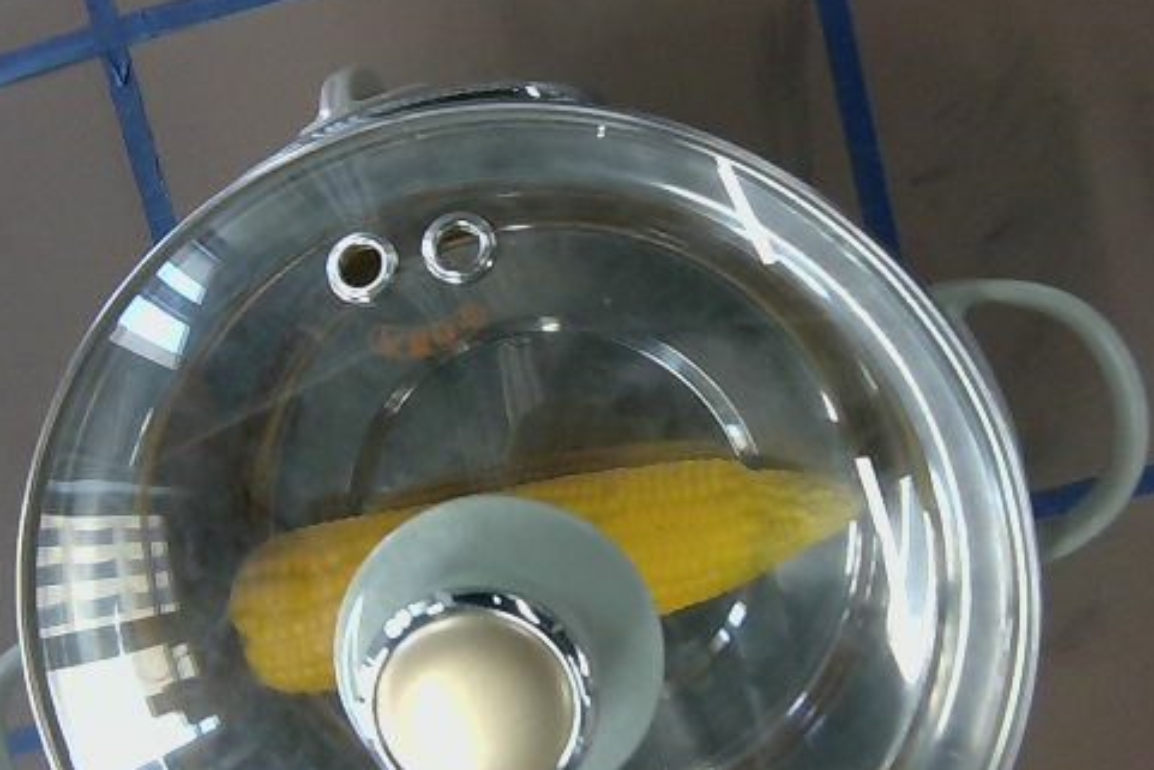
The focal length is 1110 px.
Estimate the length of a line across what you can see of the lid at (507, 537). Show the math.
Physical size ~ 23.5 cm
Edges: (22, 541), (1029, 534)
Size in pixels = sqrt((1029 - 22)**2 + (541 - 534)**2) = 1007 px
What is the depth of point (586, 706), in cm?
20.5
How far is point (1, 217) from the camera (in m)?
0.393
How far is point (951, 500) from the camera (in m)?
0.262
